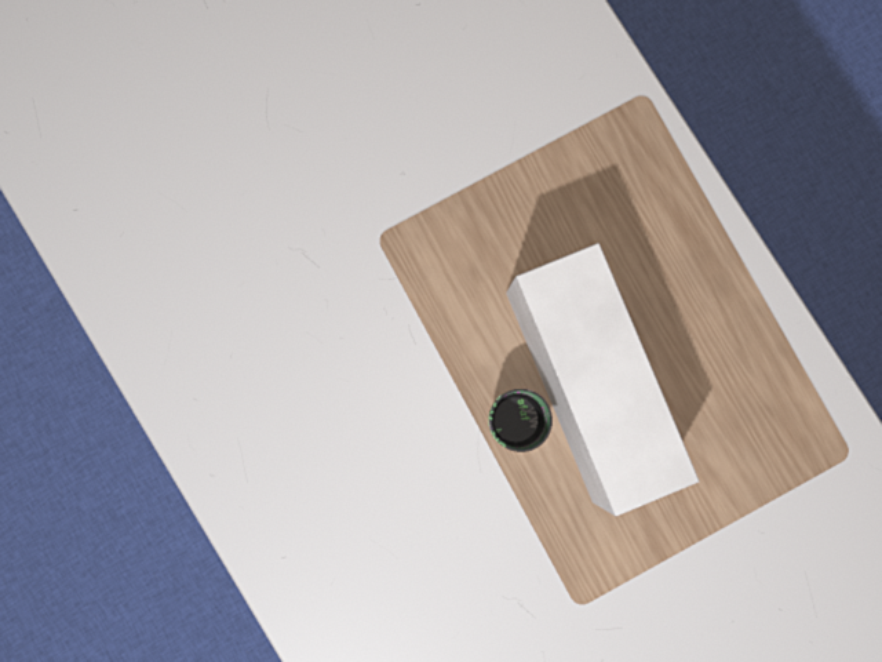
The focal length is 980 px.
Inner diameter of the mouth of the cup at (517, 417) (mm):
44
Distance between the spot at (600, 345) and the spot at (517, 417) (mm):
120
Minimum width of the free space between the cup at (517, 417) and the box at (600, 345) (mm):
9
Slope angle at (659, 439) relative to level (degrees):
0
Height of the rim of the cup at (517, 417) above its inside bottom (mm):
49
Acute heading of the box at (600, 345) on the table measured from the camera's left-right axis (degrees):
68
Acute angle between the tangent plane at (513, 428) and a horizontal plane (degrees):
0
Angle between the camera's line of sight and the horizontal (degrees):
85
